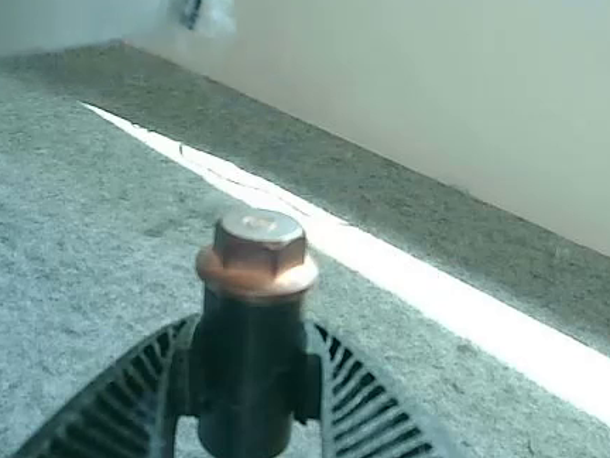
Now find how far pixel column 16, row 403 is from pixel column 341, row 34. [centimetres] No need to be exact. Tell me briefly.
Roughly 38 cm.

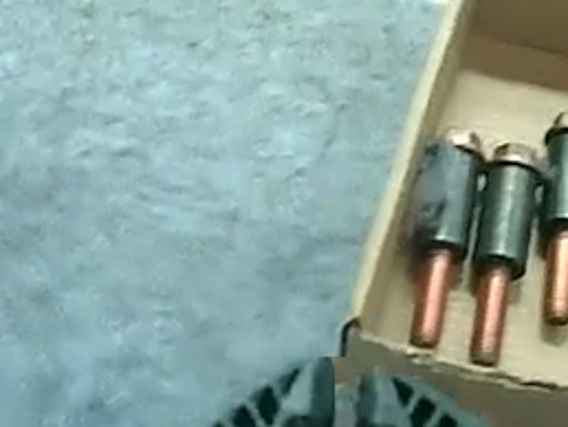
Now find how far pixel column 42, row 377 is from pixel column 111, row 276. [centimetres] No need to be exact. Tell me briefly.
Roughly 4 cm.

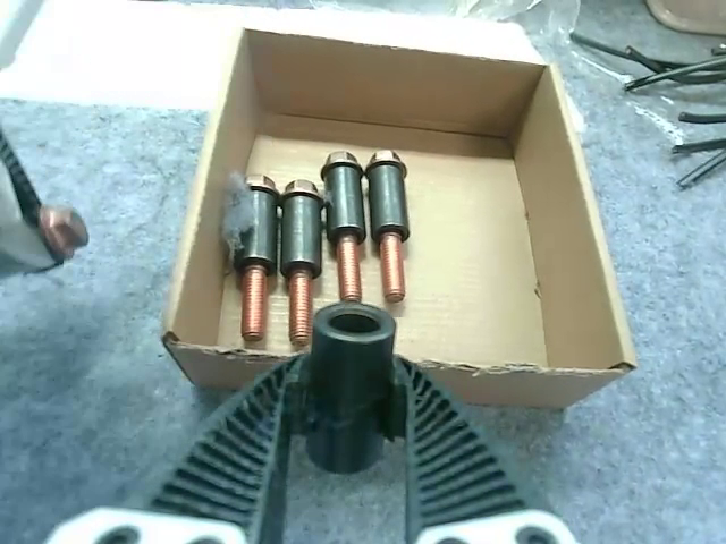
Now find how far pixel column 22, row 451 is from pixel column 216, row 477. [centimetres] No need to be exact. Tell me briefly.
Roughly 14 cm.

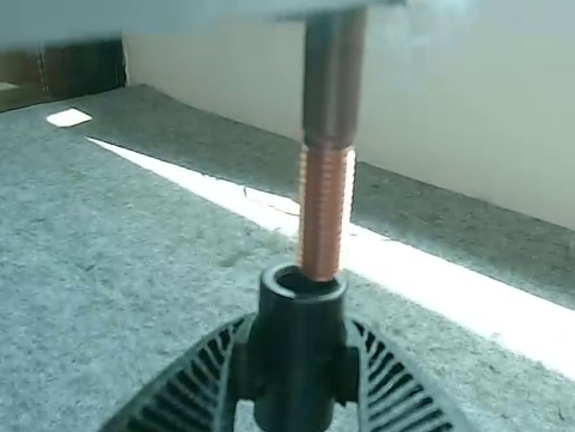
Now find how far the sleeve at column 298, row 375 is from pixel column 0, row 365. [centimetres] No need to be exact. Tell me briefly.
Roughly 25 cm.

